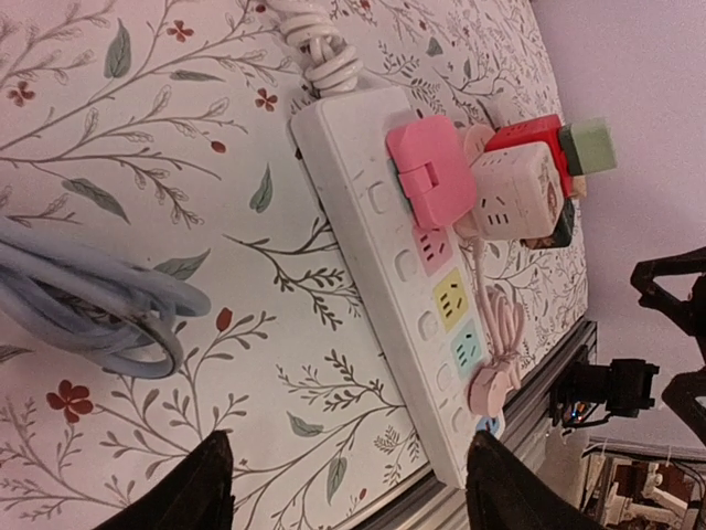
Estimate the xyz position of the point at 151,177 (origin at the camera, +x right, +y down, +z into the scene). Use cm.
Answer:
(-8.9, -3.7, 15.1)

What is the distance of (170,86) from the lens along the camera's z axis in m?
0.16

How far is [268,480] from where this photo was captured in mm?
178

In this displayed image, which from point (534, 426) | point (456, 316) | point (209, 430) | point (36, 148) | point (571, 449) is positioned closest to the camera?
point (36, 148)

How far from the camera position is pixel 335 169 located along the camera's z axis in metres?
0.19

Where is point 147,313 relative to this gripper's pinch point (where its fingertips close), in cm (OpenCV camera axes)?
(-6.7, -3.5, 1.8)

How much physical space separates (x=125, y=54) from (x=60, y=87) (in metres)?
0.04

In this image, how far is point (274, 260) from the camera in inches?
7.57

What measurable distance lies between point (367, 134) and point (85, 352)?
0.17 m

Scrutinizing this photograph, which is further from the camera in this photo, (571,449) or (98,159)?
(571,449)

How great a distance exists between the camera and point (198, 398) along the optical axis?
159mm

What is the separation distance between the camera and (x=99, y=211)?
0.442 feet

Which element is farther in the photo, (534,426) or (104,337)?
(534,426)

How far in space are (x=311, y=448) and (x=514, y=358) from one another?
0.587 ft

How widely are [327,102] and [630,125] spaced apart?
0.69m

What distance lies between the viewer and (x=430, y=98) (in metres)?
0.30

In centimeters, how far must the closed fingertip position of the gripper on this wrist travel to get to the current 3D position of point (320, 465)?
13.1

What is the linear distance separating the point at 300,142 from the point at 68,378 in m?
0.16

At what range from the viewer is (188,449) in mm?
152

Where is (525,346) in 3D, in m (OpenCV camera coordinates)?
(0.205, 0.101, 0.398)

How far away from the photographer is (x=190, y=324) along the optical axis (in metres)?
0.16

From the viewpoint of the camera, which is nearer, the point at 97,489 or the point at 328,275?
the point at 97,489

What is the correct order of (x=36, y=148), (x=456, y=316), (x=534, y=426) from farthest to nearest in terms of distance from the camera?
1. (x=534, y=426)
2. (x=456, y=316)
3. (x=36, y=148)

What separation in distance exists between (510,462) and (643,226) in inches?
28.81

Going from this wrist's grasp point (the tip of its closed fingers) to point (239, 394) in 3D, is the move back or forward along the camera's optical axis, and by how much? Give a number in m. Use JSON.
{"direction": "forward", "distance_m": 0.081}

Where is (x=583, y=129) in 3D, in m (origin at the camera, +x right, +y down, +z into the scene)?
(0.186, -0.103, 0.248)

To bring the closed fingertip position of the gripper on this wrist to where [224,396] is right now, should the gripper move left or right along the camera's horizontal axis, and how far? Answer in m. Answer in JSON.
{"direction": "left", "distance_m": 0.061}
